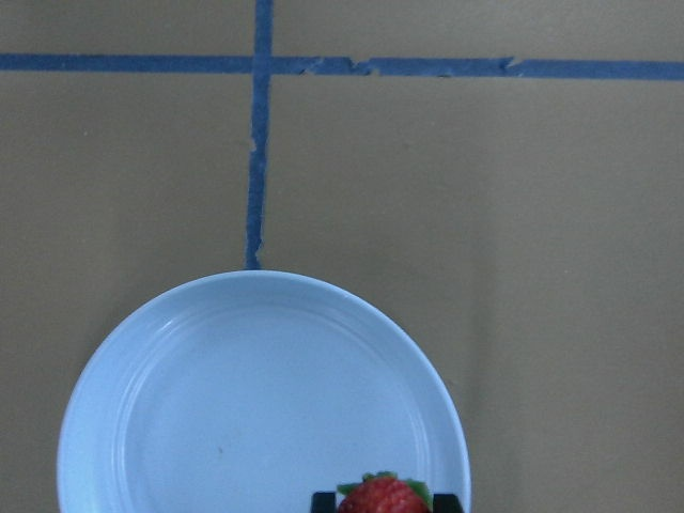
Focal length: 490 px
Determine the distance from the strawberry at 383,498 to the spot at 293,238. ~0.149 metres.
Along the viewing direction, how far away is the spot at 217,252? ~0.269 metres.
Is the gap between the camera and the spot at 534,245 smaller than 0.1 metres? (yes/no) No.
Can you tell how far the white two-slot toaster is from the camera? Not in view.
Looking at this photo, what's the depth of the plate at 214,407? ~0.264 metres.
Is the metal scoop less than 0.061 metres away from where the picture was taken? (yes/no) No metal scoop in this image.
